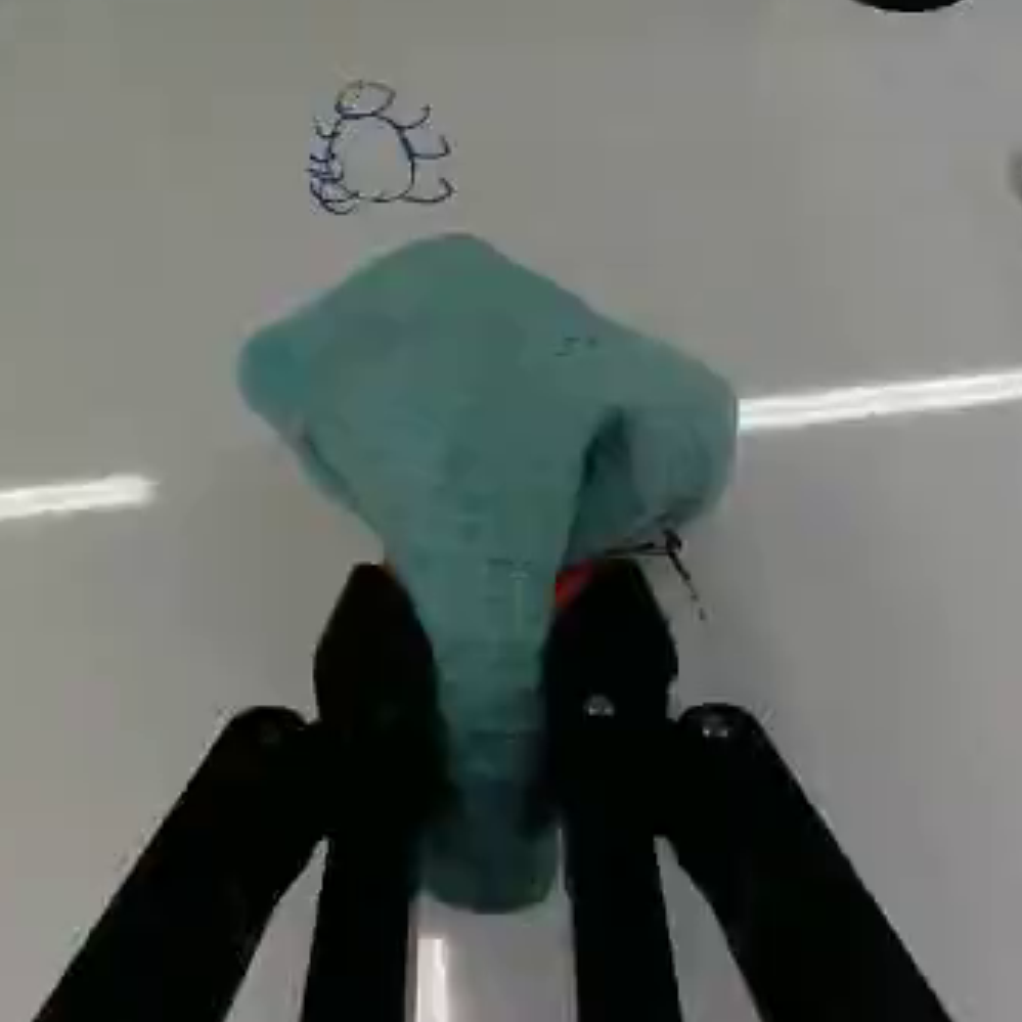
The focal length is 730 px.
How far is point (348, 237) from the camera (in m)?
0.363
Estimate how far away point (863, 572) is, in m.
0.277
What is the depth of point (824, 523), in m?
0.287
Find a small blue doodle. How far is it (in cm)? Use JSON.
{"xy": [372, 158], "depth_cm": 38.7}
